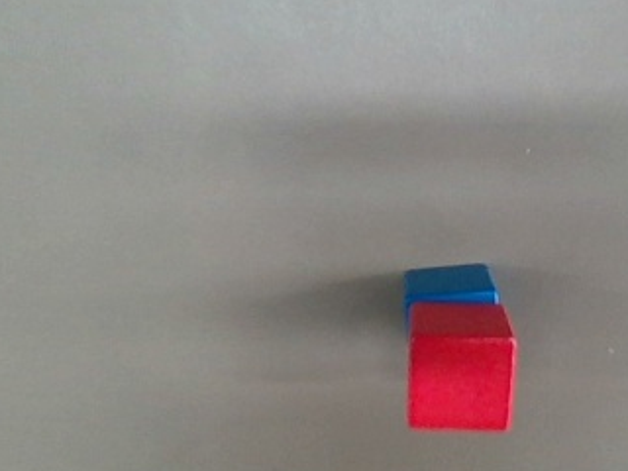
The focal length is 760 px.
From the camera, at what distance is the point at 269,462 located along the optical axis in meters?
0.486

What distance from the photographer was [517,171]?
1.378ft

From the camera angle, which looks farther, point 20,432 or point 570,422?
point 20,432

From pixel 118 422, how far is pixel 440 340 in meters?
0.239

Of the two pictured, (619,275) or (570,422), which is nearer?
(619,275)

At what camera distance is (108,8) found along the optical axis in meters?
0.423

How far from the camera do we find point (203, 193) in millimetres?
444

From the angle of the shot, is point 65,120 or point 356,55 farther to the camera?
point 65,120

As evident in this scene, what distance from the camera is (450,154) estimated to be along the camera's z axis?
42.2 centimetres

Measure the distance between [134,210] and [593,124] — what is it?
10.45 inches

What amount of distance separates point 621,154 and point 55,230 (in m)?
0.328

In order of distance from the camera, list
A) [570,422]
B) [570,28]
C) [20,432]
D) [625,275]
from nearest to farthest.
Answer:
[570,28] < [625,275] < [570,422] < [20,432]

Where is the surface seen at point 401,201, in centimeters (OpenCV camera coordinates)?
(5.1, -2.0, 43.2)

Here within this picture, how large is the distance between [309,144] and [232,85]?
5.3cm

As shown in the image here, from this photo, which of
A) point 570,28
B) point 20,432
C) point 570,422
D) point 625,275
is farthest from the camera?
point 20,432

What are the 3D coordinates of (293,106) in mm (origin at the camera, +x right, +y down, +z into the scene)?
(-10, -71, 425)

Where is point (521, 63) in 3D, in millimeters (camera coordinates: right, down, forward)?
(113, -93, 405)

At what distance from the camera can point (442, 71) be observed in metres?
0.411

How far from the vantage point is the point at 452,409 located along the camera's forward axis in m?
0.358

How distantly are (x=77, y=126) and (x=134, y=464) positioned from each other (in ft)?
0.706

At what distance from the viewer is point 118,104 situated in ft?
1.431

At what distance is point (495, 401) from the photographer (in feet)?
1.163

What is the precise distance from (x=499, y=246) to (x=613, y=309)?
7.9 centimetres
